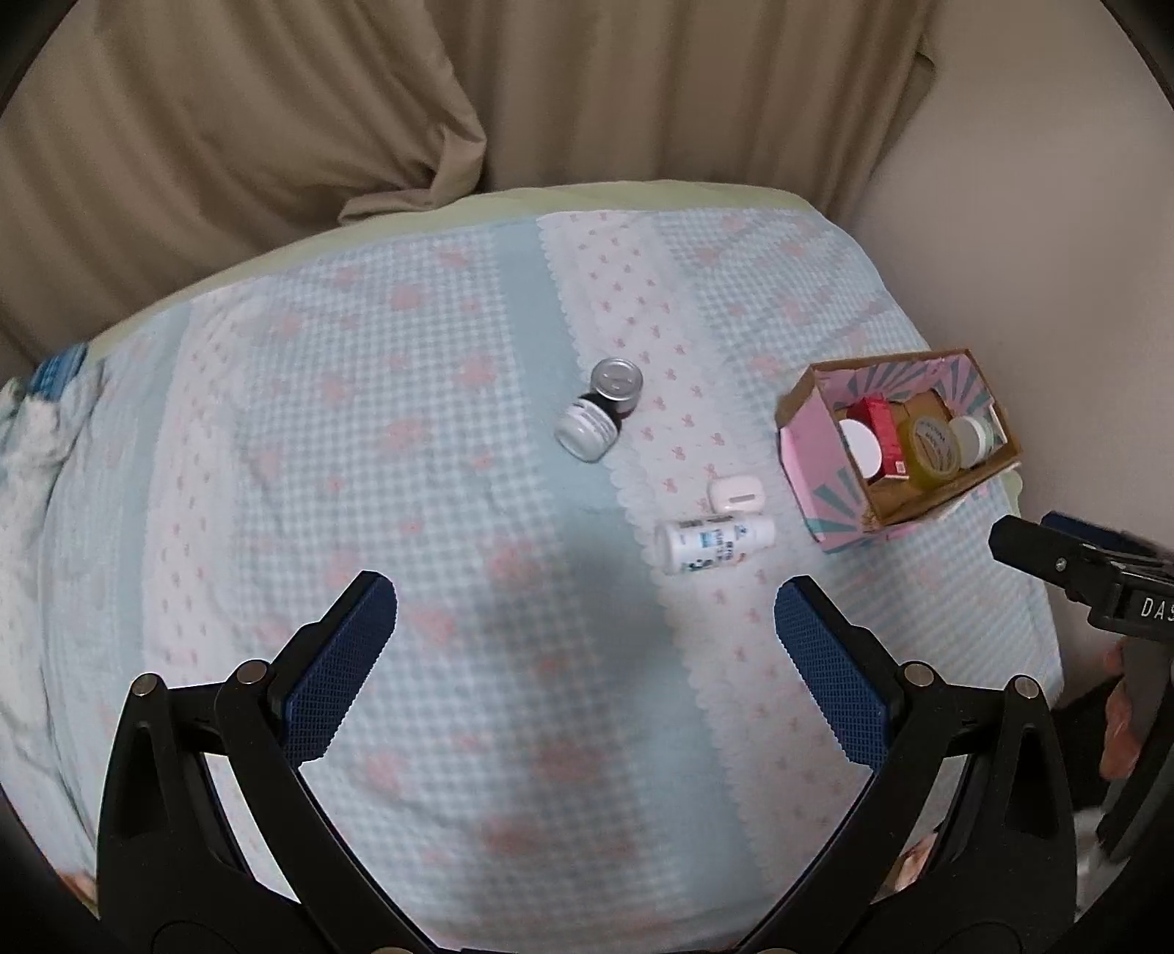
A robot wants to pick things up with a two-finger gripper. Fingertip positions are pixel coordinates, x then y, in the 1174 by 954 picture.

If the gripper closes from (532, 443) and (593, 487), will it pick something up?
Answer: No

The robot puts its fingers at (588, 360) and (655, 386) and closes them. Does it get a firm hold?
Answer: No

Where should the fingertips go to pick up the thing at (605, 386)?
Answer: [[565, 400], [638, 429]]

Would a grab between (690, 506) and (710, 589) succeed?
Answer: Yes

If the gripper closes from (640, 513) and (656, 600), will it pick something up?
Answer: No

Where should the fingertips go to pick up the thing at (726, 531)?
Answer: [[707, 513], [723, 578]]

